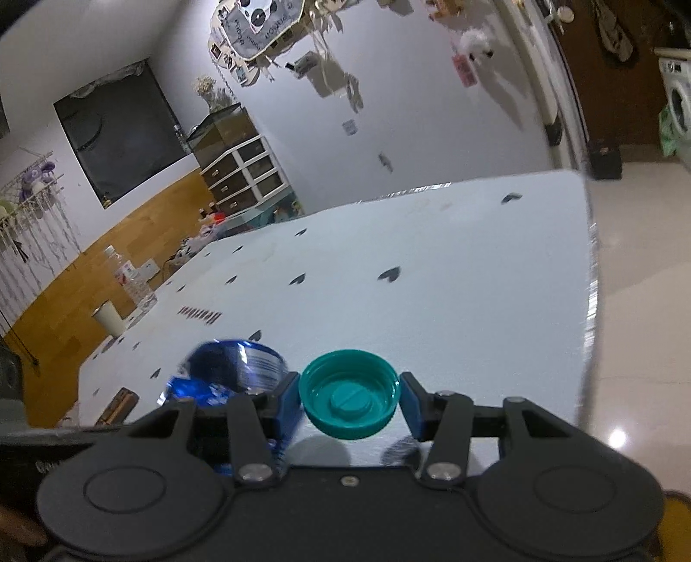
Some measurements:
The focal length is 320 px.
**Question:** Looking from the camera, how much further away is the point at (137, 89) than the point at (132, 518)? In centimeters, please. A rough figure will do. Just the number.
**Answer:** 130

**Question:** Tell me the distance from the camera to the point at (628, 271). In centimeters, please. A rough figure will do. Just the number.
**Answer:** 103

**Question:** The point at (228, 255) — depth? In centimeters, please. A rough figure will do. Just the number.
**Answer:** 82

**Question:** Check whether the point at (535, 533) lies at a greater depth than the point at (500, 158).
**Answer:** Nope

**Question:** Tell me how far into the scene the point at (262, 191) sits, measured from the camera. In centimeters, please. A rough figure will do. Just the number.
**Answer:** 138

